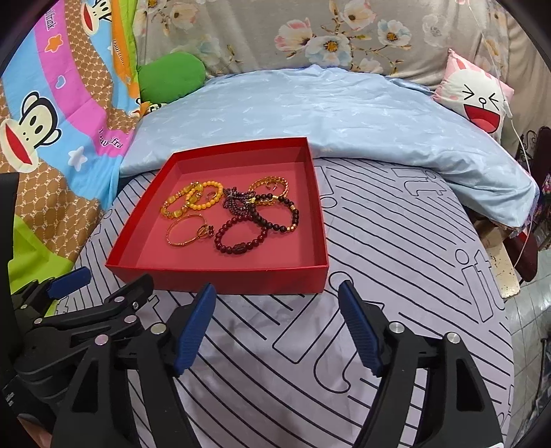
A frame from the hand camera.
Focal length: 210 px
1. 100 mm — is the spot at pixel x=217, y=233 closer than that to the camera? True or false?
false
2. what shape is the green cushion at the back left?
rounded, roughly oval
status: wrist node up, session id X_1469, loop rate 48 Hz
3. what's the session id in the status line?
X_1469
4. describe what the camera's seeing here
A gripper is held over a striped surface with a red box of beaded bracelets and bangles on it, with a bed and cushions behind.
5. Kindly provide the distance between the red tray at x=275, y=280 and the spot at pixel x=139, y=161. (Unit: millimeters) Leave out the unit.
399
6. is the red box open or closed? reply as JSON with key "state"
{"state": "open"}
7. How far is the spot at pixel x=432, y=238 from where the picture was taken in millimeters? Leave out the unit.
223
